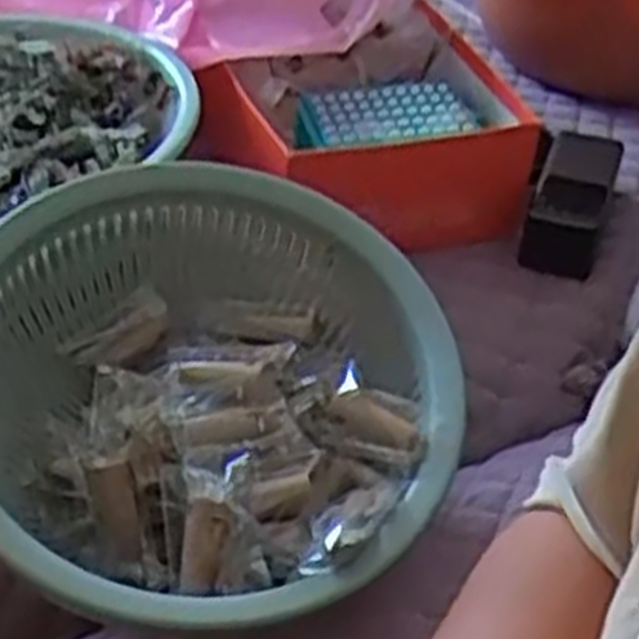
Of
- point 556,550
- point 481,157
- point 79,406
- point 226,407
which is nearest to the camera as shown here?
point 556,550

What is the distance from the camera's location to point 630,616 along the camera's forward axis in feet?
0.898

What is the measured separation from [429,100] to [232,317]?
26.0cm

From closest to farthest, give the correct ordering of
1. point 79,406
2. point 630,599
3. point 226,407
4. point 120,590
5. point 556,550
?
point 630,599 < point 556,550 < point 120,590 < point 226,407 < point 79,406

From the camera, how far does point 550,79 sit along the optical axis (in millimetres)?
1064

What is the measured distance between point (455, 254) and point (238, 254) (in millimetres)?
197

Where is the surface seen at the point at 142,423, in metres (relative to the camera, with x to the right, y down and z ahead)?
(-0.096, 0.056, 0.637)

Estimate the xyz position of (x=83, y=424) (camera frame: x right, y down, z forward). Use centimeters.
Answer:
(-13.9, 6.2, 69.3)

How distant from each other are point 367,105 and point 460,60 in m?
0.090

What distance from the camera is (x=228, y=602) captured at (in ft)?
1.854

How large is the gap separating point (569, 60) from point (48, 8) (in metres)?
0.451

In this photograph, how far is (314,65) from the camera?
95.4cm

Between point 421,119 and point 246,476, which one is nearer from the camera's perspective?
point 246,476

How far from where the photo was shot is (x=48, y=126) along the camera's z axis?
814mm

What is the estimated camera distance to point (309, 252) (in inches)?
28.04

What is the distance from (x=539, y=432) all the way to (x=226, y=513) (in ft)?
0.857

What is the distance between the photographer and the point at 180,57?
32.77 inches

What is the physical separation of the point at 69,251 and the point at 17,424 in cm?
10.8

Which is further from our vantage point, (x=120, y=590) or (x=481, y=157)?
(x=481, y=157)

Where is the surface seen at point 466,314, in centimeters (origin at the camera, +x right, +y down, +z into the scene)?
(9.9, -0.3, 80.5)

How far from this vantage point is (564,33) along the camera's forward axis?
3.485 ft

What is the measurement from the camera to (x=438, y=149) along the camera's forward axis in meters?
0.813

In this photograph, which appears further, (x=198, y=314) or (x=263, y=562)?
(x=198, y=314)
